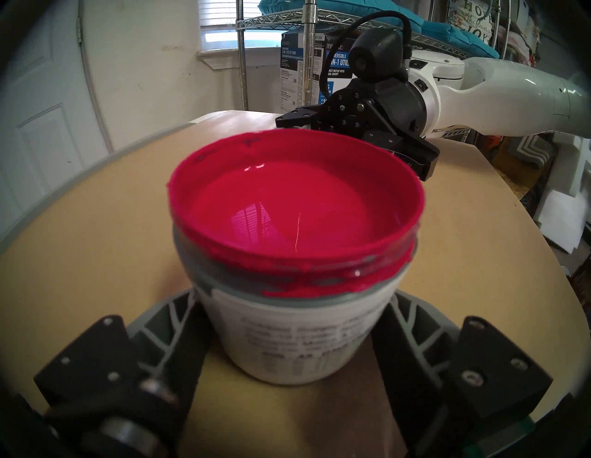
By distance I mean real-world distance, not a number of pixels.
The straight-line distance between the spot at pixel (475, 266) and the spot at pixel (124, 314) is 0.215 metres.
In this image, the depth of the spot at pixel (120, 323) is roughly 0.066 metres.
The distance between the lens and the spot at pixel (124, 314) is 0.103 metres.
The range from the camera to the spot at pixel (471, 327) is 0.065 metres.
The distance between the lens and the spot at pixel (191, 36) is 0.671 metres.
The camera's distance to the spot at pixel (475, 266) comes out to 0.138 metres.
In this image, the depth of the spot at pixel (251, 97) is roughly 0.880 metres.
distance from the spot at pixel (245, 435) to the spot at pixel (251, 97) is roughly 1.027 metres
